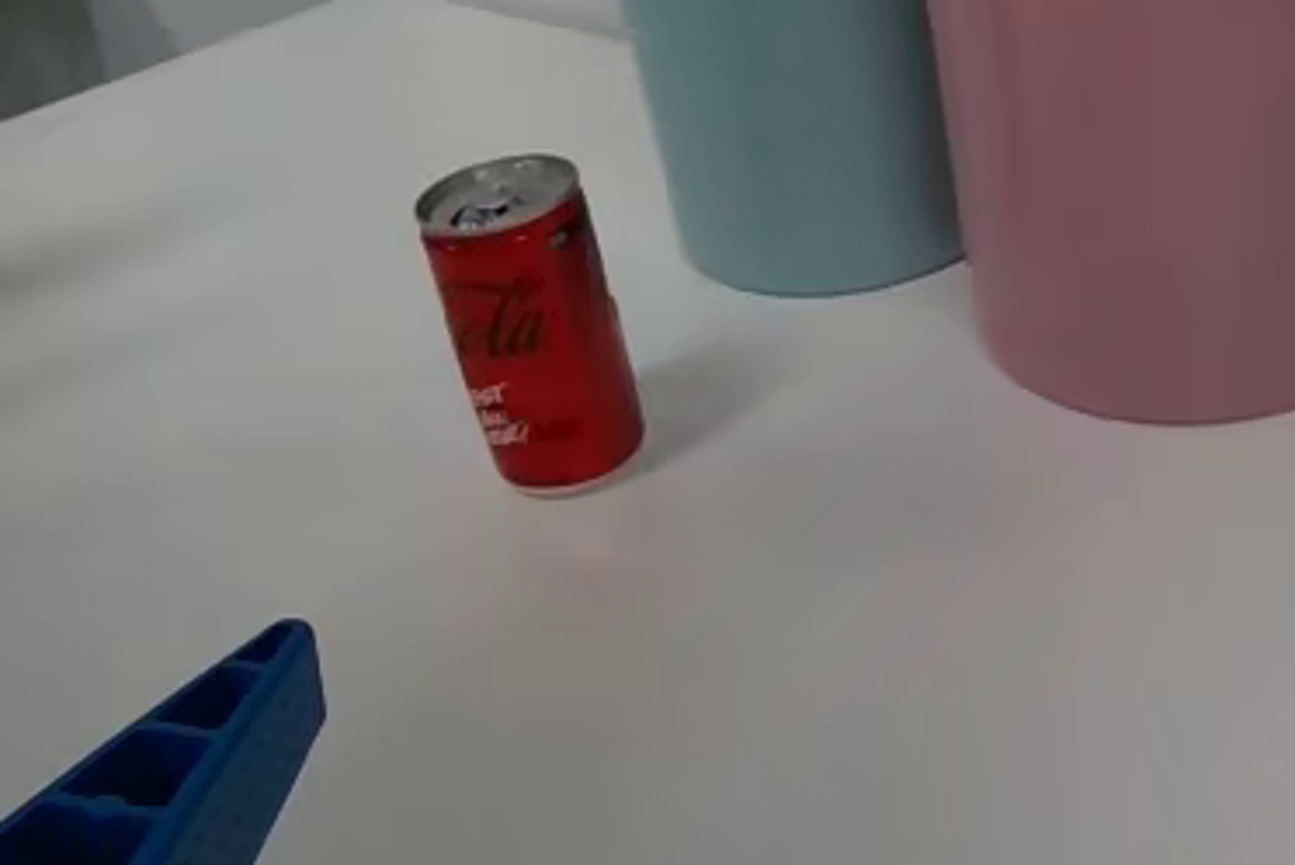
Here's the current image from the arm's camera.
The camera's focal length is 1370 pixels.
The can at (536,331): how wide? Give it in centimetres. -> 5.1 cm, roughly.
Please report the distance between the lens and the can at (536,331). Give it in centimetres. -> That's 42.4 cm.
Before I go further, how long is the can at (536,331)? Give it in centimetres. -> That's around 11.0 cm.
